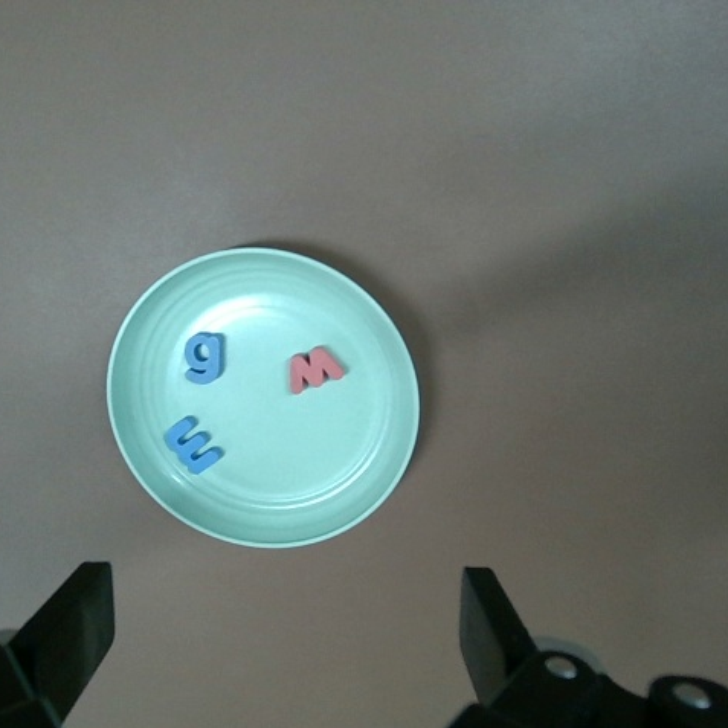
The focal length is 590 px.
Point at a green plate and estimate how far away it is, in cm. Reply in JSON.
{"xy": [312, 458], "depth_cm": 40.3}
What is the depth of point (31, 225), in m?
0.383
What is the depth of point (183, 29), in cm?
34.2
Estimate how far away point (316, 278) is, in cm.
35.8
